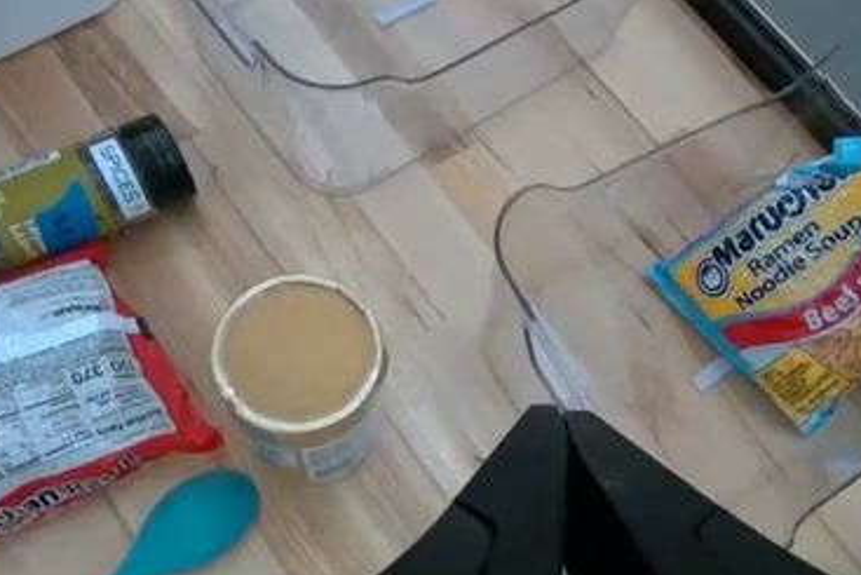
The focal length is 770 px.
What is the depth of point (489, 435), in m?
0.379
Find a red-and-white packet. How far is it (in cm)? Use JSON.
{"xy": [1, 404], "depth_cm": 30.3}
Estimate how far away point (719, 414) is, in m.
0.405
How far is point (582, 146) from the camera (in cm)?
45.6
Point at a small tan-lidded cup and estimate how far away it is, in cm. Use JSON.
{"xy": [296, 343], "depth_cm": 26.6}
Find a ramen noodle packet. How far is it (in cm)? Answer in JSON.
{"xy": [859, 259], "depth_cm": 34.7}
